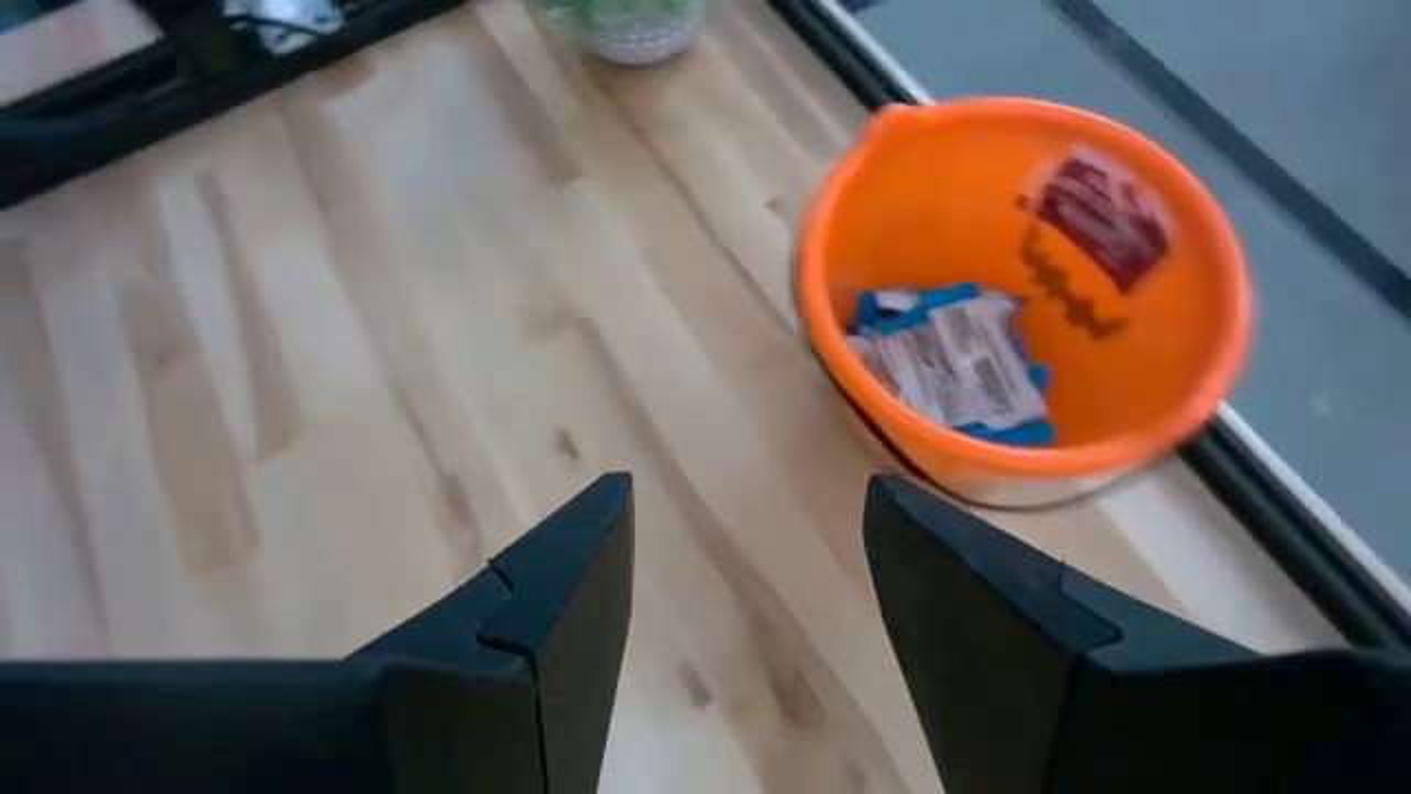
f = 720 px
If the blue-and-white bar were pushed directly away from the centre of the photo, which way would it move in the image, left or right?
right
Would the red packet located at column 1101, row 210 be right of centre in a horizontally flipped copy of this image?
no
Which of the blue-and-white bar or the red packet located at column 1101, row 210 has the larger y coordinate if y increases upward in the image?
the red packet
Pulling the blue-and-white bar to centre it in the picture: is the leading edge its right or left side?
left
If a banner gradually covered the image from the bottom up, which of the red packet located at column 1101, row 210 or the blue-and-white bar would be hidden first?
the blue-and-white bar
